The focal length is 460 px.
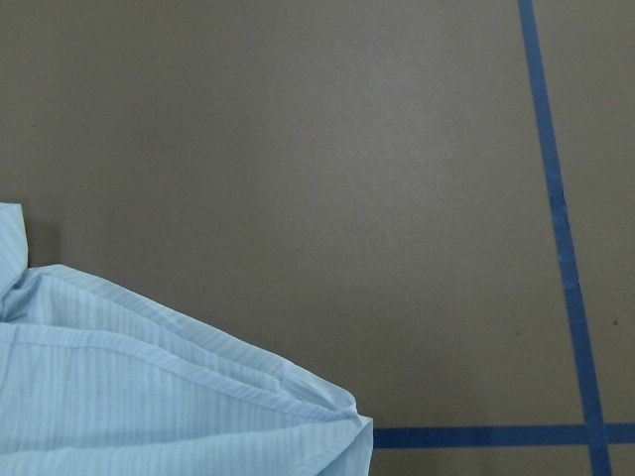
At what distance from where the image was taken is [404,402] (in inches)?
9.51

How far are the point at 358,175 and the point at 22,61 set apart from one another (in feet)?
0.78

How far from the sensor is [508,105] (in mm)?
293

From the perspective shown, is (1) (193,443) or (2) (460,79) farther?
(2) (460,79)

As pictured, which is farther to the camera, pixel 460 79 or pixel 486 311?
pixel 460 79

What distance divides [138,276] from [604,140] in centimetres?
29.4

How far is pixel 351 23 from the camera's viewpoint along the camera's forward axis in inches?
12.29

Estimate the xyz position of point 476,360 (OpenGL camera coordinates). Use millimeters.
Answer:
(85, -67, -248)

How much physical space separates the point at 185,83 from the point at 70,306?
154mm

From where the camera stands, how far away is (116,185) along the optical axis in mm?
278

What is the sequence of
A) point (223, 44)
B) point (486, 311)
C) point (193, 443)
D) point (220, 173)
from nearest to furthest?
point (193, 443)
point (486, 311)
point (220, 173)
point (223, 44)

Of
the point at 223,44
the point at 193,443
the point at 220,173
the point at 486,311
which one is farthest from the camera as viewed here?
the point at 223,44

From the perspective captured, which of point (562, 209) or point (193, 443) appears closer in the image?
point (193, 443)

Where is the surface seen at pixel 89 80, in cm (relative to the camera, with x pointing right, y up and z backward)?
(-15.0, 10.2, -30.0)

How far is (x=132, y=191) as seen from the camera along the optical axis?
0.908 ft

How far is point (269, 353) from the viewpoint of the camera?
0.799 feet

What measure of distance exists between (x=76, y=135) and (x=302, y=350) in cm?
19.4

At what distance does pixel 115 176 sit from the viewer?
0.28 meters

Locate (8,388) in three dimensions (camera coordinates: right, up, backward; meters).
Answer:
(-0.163, -0.080, -0.240)

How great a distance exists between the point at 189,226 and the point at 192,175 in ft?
0.11

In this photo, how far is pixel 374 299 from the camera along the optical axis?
0.26 meters

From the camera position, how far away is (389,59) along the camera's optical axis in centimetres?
30.3

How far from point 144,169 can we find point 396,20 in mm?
194
